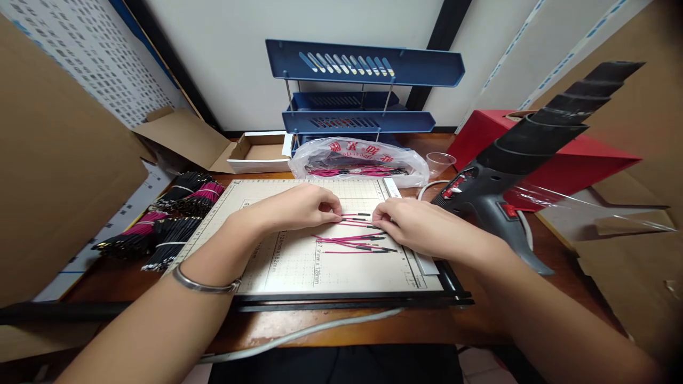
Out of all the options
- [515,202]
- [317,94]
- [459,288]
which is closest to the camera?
[459,288]

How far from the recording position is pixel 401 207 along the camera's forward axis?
19.6 cm

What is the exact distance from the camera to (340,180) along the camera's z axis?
1.145ft

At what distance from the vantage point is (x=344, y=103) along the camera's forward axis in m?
0.543

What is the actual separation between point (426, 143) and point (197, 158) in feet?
2.385

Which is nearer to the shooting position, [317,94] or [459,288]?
[459,288]

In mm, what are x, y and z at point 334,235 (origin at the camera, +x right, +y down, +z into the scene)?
(0, 80, 245)

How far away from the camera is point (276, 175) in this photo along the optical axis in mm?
432

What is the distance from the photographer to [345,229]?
9.96 inches

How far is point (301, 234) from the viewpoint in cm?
24.5

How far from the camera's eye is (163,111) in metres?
0.388

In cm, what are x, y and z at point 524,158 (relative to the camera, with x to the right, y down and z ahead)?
(22.5, -5.5, 20.1)

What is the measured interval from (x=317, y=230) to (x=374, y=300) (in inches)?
5.07

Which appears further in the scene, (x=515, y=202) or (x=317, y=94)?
(x=317, y=94)

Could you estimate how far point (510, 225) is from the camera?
0.763ft

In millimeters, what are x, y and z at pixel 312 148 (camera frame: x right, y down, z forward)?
(-49, -126, 362)

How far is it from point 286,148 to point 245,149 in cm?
15.8

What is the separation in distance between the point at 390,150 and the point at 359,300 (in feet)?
1.232

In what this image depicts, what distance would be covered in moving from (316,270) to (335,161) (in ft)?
1.143

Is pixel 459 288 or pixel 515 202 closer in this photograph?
pixel 459 288

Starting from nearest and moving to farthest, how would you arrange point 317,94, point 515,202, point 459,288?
point 459,288
point 515,202
point 317,94

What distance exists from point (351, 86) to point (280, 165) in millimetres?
386

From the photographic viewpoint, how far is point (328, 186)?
1.089 ft
